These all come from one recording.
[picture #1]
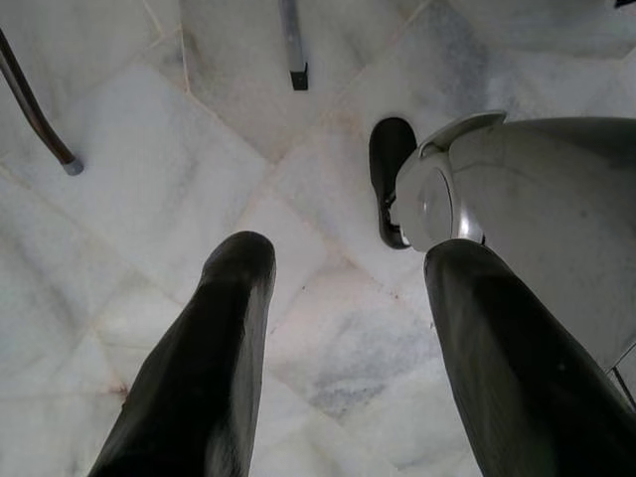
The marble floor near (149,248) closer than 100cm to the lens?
yes
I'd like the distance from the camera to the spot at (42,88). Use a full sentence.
The spot at (42,88) lies at roughly 61.2cm from the camera.
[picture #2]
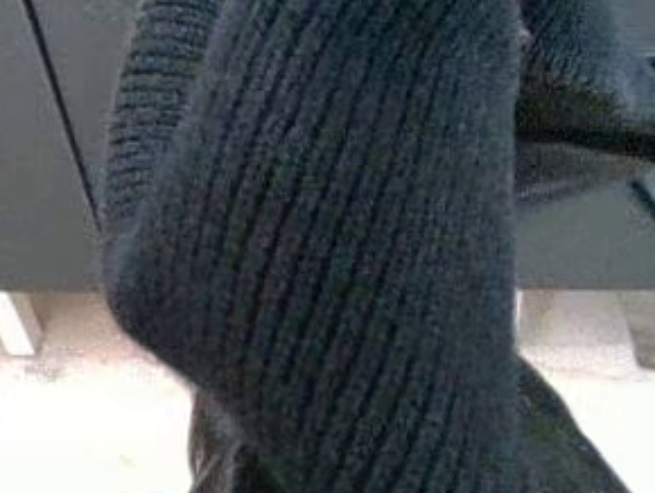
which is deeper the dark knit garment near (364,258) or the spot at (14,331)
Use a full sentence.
Looking at the dark knit garment near (364,258) and the spot at (14,331), the one further back is the spot at (14,331).
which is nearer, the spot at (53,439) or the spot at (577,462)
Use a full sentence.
Between the spot at (53,439) and the spot at (577,462), the lens is nearest to the spot at (577,462).
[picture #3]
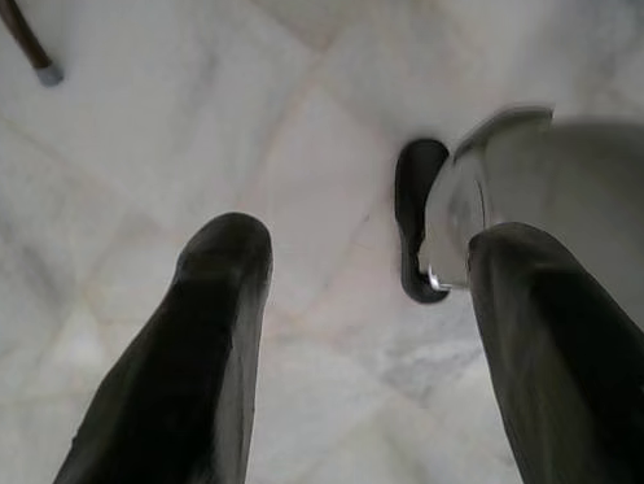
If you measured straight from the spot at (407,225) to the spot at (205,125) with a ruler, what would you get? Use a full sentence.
Between the spot at (407,225) and the spot at (205,125), the distance is 26.2cm.
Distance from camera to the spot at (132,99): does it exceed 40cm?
yes
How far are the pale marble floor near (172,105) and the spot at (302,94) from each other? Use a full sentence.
Measured in 3D, the distance from the pale marble floor near (172,105) to the spot at (302,94) is 15.2cm.
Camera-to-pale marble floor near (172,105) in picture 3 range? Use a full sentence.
Measured from the camera, the pale marble floor near (172,105) in picture 3 is 61.3cm away.
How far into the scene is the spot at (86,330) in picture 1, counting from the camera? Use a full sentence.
Measured from the camera, the spot at (86,330) in picture 1 is 70.3cm away.
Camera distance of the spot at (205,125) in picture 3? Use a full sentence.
The range from the camera to the spot at (205,125) in picture 3 is 61.7cm.
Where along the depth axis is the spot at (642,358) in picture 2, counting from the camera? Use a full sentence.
The spot at (642,358) in picture 2 sits 114.9cm from the camera.
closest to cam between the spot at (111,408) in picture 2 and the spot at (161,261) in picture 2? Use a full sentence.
Between the spot at (111,408) in picture 2 and the spot at (161,261) in picture 2, the one closer to the camera is the spot at (161,261) in picture 2.
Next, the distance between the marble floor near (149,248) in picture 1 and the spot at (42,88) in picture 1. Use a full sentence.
Taking depth into account, the marble floor near (149,248) in picture 1 and the spot at (42,88) in picture 1 are 28.6cm apart.
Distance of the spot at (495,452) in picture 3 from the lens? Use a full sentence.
Seen from the camera, the spot at (495,452) in picture 3 lies at a depth of 70.2cm.
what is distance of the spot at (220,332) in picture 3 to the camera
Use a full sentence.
Looking through the camera, the spot at (220,332) in picture 3 is about 6.5cm away.
